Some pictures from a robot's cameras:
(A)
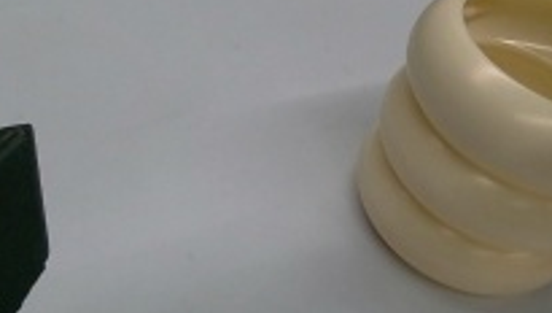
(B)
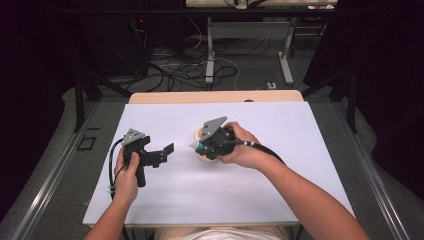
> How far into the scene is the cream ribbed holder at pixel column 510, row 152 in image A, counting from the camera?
0.188 m, roughly.
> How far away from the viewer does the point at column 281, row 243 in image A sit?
0.247 m.
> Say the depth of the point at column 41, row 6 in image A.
0.322 m.
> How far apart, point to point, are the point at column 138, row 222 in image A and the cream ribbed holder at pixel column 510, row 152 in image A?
Close to 0.145 m.
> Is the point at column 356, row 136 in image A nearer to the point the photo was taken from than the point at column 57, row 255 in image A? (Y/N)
N
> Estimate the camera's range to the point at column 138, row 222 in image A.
Depth: 0.242 m.
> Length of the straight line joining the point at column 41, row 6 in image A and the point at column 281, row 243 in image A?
Around 0.193 m, point to point.
